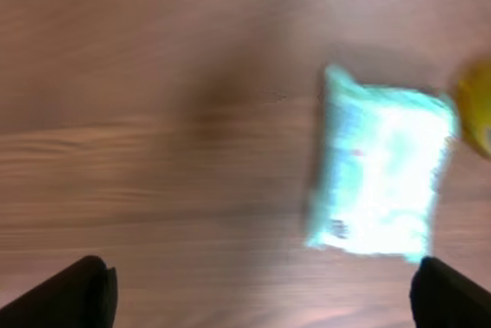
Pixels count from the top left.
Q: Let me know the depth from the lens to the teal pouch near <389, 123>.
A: The depth is 22cm.
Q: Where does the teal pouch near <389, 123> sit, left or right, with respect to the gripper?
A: Right for the teal pouch near <389, 123>.
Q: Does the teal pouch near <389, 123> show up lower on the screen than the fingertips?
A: No.
